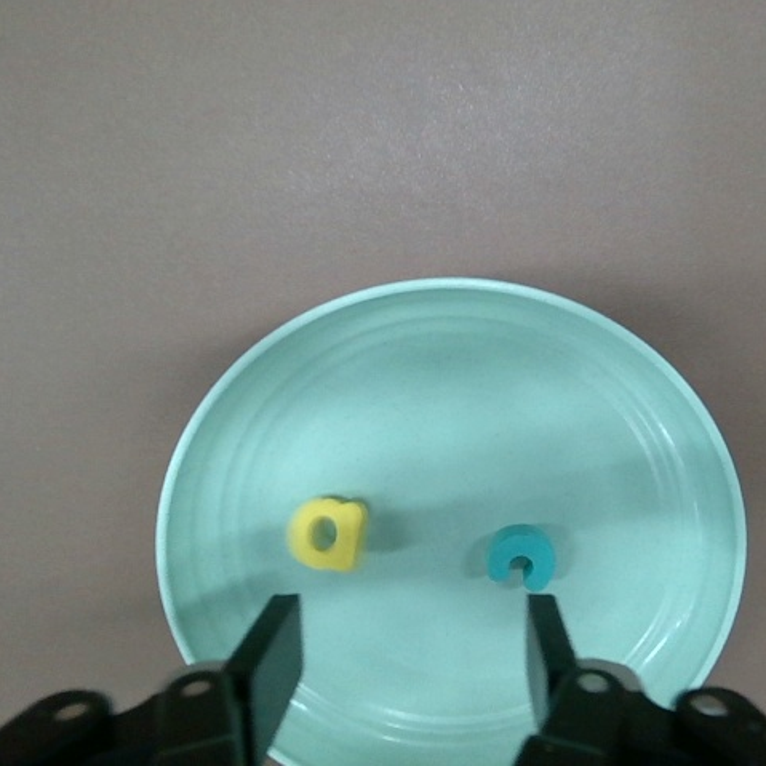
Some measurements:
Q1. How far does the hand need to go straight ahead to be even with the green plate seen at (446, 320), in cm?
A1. 4.5 cm.

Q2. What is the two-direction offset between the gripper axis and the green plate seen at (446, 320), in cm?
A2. Right 0.9 cm, up 8.1 cm.

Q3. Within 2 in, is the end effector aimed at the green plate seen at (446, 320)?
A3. No.

